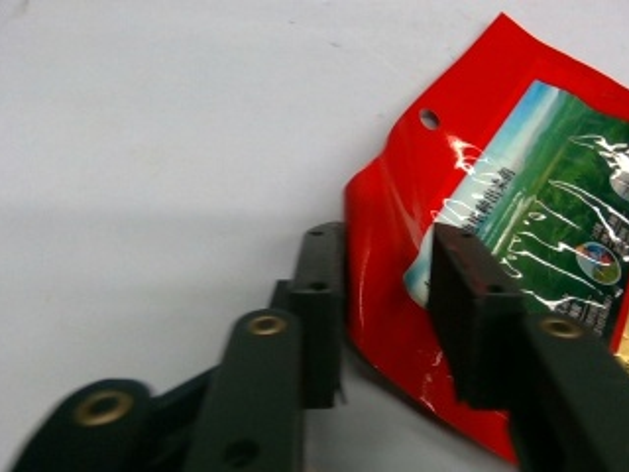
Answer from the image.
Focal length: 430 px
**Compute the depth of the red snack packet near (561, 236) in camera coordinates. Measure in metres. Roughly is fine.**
0.13 metres.

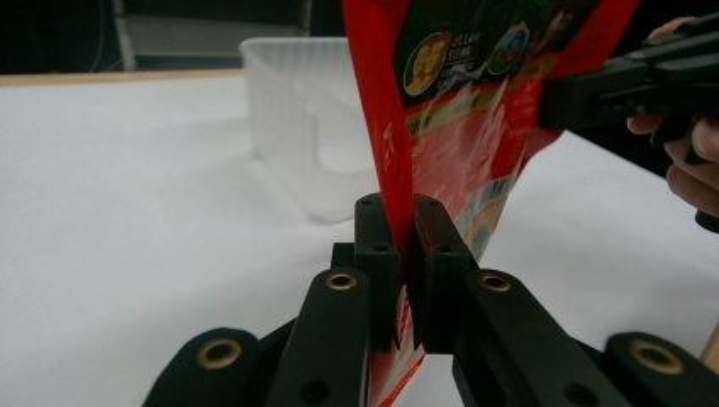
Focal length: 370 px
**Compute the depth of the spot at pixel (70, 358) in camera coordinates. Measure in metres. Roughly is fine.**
0.17 metres.

